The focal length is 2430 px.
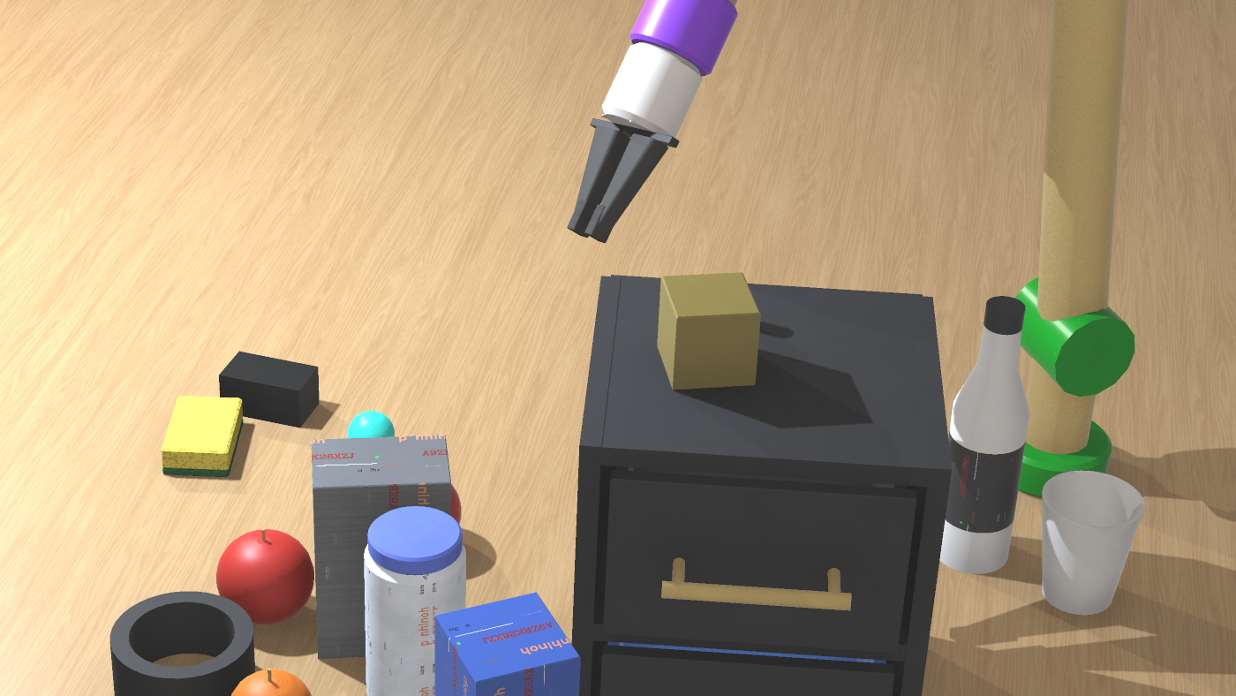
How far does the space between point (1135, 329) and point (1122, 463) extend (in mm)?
237

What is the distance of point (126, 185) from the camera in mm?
2457

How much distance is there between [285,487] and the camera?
79.10 inches

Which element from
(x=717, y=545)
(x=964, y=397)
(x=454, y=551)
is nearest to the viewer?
(x=717, y=545)

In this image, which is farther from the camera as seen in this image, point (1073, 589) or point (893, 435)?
point (1073, 589)

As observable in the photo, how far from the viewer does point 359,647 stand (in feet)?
5.958

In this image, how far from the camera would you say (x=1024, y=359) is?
2.233 metres

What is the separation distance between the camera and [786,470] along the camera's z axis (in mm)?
1544

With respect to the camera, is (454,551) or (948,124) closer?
(454,551)

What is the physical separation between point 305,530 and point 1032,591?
23.02 inches

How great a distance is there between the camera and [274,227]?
239.3 centimetres

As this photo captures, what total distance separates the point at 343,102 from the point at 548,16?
13.22 inches

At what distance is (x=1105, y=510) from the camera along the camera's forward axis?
6.290ft

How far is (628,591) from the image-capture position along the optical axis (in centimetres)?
158.5

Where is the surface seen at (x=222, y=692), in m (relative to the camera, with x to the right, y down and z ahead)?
(-0.284, 0.247, 1.739)

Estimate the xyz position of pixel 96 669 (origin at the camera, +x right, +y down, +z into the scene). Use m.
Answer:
(-0.386, 0.238, 1.796)

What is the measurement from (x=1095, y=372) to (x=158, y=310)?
33.82 inches
